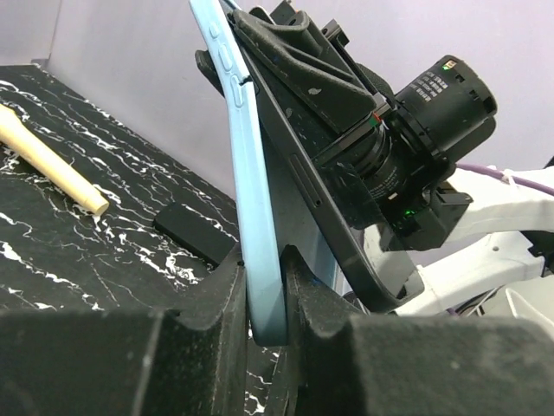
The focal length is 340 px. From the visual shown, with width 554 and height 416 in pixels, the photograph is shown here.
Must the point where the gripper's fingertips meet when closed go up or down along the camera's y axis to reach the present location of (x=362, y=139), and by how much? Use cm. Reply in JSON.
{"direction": "up", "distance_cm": 5.5}

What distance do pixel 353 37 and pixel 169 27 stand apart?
35.1 cm

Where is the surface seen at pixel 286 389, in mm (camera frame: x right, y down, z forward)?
(22, 242, 456)

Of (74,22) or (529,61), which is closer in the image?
(529,61)

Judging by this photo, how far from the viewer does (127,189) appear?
57.4 centimetres

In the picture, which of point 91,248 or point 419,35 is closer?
point 91,248

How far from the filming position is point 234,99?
0.119 m

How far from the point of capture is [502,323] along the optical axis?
3.3 centimetres

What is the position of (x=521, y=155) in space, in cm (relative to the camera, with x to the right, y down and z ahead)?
(44.4, -9.8, 59.3)

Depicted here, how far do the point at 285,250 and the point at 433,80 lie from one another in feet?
0.603

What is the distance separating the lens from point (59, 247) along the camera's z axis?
427 mm

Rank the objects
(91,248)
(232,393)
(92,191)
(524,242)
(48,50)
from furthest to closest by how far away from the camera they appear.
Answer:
1. (48,50)
2. (92,191)
3. (91,248)
4. (524,242)
5. (232,393)

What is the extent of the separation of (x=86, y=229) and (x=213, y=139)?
33.6cm

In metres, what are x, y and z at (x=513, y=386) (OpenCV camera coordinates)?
(0.021, 0.016, 0.030)

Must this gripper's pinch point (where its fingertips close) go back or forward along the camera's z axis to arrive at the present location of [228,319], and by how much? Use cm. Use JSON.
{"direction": "back", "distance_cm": 7.9}

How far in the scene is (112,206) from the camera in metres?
0.529

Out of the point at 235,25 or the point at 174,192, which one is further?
the point at 174,192

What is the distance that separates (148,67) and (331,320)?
74.4 centimetres

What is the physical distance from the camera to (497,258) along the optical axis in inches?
16.30

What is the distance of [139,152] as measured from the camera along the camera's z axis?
0.671 metres

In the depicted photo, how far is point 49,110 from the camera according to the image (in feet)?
2.022

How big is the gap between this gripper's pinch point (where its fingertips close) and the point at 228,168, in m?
0.607

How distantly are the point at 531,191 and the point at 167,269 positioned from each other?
0.453 metres

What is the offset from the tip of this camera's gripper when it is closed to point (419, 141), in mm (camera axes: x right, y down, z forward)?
(109, -68, 94)

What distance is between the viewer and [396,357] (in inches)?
1.22

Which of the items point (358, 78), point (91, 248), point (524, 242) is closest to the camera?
point (358, 78)

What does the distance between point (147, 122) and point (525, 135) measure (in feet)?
2.400
